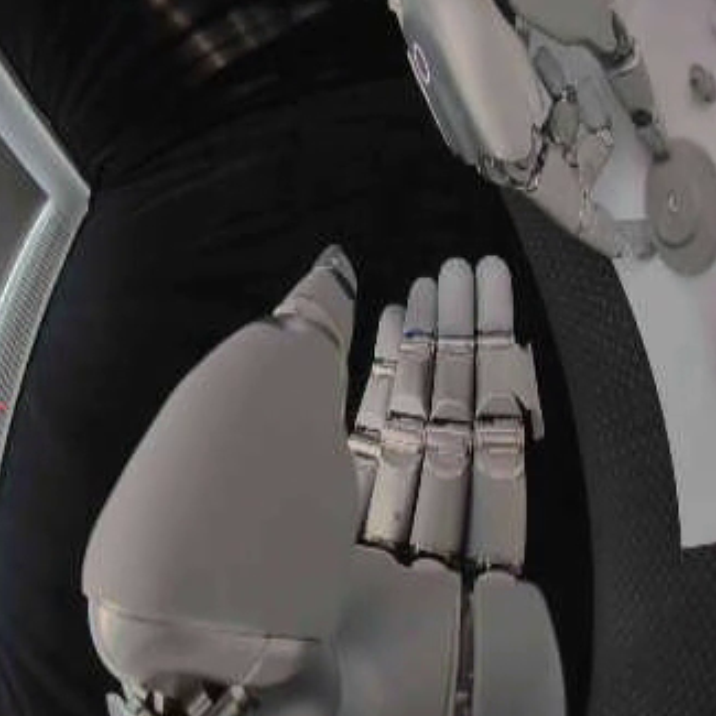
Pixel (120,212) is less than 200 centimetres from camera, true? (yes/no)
Yes
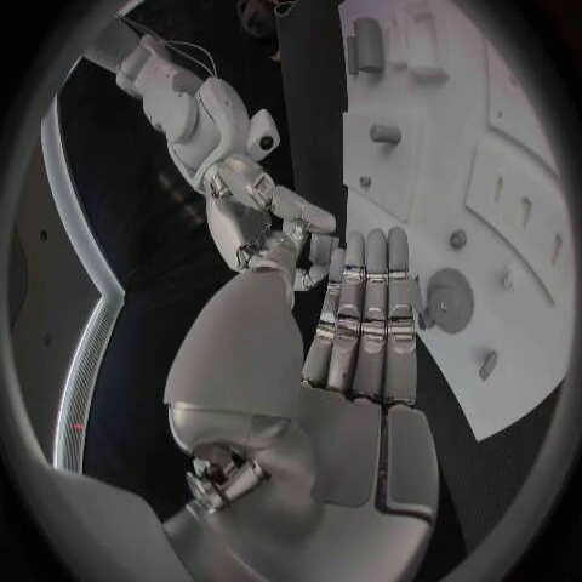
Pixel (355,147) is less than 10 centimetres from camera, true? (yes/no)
No
